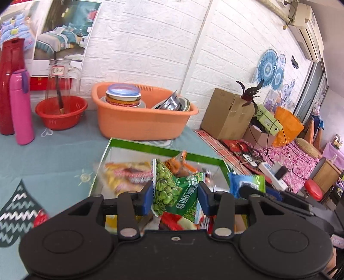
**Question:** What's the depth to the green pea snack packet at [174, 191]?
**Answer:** About 13.6 centimeters.

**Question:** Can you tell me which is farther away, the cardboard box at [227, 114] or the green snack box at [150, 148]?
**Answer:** The cardboard box.

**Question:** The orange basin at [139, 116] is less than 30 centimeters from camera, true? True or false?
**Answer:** False.

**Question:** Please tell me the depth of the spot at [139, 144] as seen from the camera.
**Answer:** About 34.5 centimeters.

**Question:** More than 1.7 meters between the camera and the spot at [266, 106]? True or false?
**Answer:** False.

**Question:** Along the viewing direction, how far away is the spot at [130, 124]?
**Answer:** About 40.9 centimeters.

